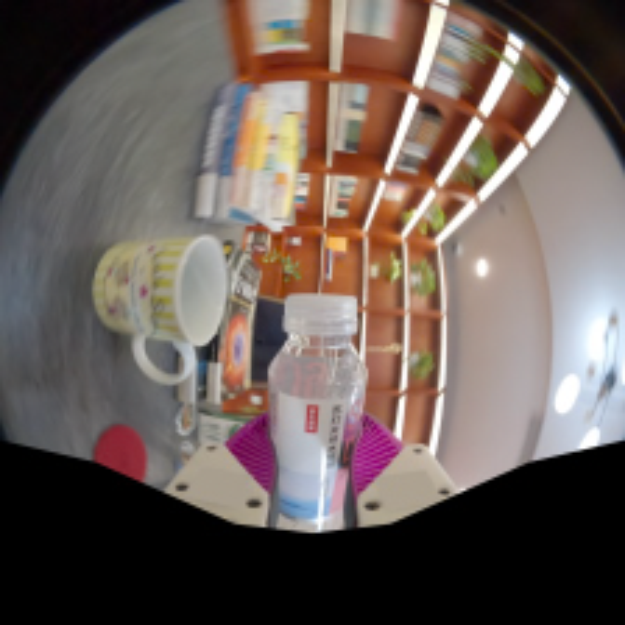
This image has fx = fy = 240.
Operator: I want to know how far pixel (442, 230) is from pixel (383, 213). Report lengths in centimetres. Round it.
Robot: 62 centimetres
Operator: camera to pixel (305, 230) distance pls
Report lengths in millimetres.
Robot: 2268 millimetres
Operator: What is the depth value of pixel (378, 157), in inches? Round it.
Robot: 59 inches
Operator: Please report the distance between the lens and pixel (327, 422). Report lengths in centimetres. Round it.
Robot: 9 centimetres
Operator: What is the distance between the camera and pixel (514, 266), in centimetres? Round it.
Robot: 135 centimetres
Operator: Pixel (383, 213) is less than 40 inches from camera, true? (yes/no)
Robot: No
